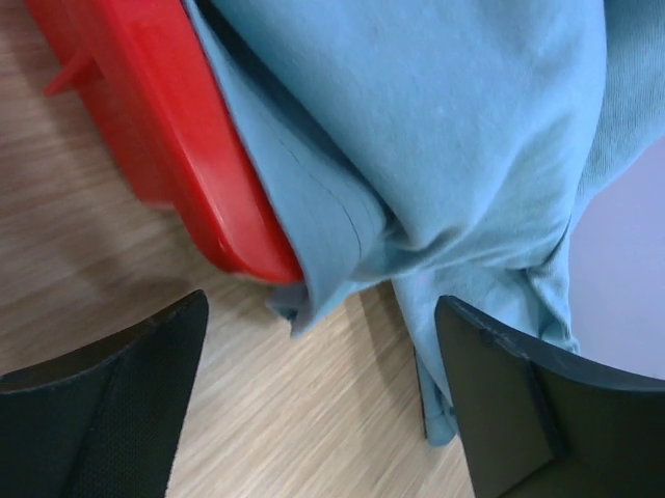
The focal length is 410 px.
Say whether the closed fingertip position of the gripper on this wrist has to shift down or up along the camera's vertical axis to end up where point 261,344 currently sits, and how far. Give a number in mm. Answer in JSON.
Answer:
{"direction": "down", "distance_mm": 23}

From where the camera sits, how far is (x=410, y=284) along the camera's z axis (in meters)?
0.199

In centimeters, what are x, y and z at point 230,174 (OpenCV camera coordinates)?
(-1.9, -1.4, 7.5)

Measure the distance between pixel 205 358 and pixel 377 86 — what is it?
0.120 metres

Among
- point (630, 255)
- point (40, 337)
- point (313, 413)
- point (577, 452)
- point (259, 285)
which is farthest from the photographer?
point (630, 255)

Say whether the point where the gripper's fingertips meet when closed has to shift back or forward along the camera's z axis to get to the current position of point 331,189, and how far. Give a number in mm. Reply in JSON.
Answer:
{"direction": "back", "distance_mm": 55}

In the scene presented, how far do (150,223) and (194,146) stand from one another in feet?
0.267

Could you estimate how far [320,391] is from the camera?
207mm

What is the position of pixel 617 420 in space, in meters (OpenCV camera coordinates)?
(0.041, 0.024, 0.057)

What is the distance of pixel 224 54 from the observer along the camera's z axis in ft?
0.250

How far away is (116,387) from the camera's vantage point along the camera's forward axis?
8.4 centimetres

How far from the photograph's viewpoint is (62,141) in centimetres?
12.1

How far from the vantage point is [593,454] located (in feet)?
0.209

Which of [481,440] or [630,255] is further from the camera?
[630,255]

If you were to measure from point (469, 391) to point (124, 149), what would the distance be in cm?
12.2

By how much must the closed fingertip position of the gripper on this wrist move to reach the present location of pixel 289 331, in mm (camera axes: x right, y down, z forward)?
(-17, 19, 40)

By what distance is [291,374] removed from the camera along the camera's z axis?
192 mm

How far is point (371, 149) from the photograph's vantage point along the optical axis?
0.306ft

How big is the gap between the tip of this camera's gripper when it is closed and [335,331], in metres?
0.068

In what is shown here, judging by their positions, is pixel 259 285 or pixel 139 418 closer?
pixel 139 418

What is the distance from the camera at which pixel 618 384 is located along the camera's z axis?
0.064 meters

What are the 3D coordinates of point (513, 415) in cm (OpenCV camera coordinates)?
(3.9, 3.6, 8.8)

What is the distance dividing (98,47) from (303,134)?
0.135 feet

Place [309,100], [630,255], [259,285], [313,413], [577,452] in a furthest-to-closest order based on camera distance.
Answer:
[630,255] > [313,413] > [259,285] > [309,100] > [577,452]

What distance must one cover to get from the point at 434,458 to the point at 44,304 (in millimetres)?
278

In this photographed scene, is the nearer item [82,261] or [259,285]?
[82,261]

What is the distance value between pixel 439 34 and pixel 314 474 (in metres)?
0.202
